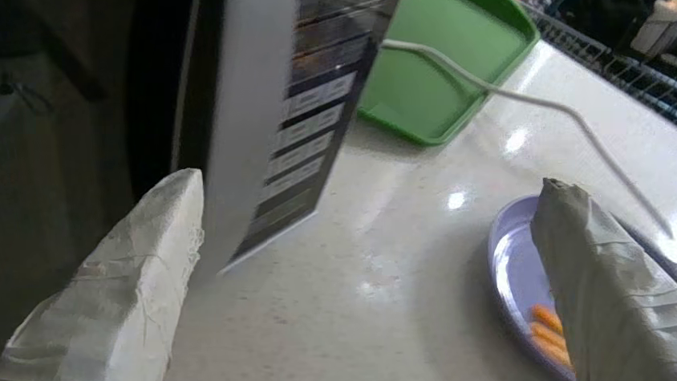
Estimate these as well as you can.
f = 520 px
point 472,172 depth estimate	19.5 inches.
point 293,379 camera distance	12.0 inches.
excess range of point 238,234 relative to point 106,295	5.9 inches.
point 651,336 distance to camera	3.2 inches.
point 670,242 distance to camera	20.4 inches.
